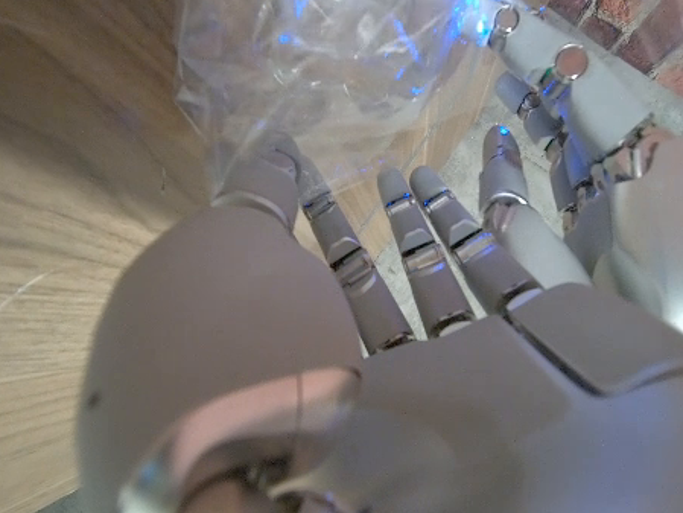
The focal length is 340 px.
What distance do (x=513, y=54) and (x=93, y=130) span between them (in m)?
0.162

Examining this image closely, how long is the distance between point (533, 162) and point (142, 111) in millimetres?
658

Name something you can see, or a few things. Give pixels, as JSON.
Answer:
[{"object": "cellophane", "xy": [338, 52]}]

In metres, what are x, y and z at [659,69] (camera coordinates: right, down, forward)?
(0.494, -0.266, 0.500)

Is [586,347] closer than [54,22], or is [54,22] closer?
[586,347]

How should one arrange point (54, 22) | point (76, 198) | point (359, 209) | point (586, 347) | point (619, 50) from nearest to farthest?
point (586, 347) < point (54, 22) < point (76, 198) < point (359, 209) < point (619, 50)

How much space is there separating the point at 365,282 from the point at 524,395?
2.67 inches

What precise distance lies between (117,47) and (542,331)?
0.411 ft

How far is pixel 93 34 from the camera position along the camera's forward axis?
0.092 metres

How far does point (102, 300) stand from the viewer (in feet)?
0.479

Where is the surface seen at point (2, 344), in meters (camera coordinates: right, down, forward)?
(-0.114, 0.028, 0.121)

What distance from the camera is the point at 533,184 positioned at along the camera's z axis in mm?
602

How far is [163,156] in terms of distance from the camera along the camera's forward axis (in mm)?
129

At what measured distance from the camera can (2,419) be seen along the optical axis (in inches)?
5.80

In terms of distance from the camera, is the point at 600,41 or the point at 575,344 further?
the point at 600,41

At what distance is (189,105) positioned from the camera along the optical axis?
11.9 centimetres

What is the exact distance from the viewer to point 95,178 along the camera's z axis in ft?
0.373

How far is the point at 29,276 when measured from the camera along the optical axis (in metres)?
0.115
